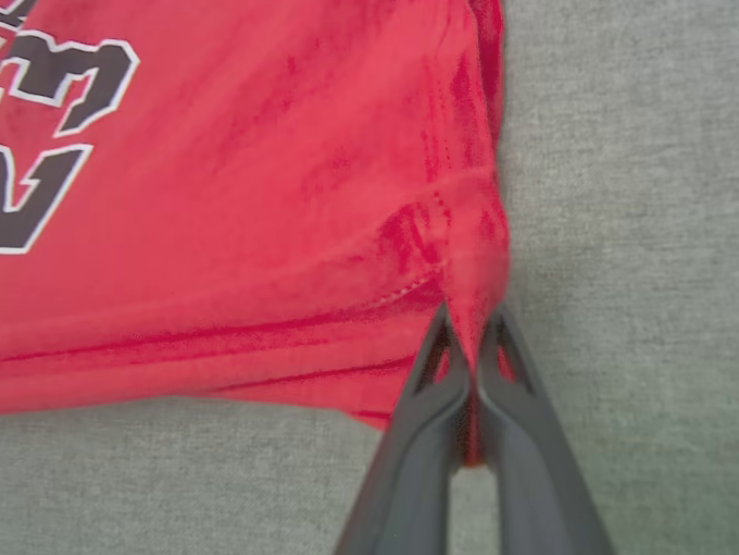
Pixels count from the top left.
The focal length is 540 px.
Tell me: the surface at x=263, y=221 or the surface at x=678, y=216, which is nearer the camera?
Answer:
The surface at x=678, y=216 is nearer the lens.
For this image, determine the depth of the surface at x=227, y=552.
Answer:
14.6 centimetres or so.
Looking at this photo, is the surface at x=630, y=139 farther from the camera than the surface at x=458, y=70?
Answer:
no
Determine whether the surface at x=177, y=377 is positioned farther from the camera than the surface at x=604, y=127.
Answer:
yes
